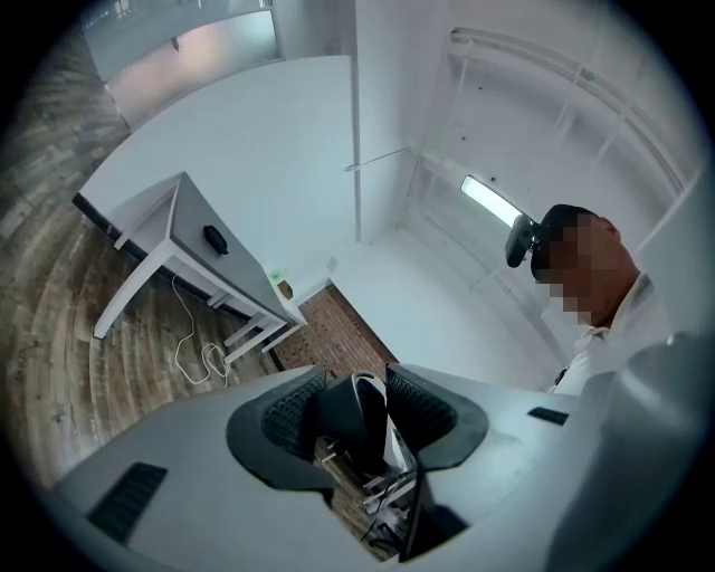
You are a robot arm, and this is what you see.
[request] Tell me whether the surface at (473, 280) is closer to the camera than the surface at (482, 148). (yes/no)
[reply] no
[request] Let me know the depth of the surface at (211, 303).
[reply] 1.31 meters
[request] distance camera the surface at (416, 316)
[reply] 2.03 meters
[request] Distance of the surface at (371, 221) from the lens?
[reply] 2.08 meters
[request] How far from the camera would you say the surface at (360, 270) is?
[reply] 2.30 meters
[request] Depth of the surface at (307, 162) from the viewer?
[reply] 1.07 meters
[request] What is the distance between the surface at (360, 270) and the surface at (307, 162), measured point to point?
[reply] 1.49 meters
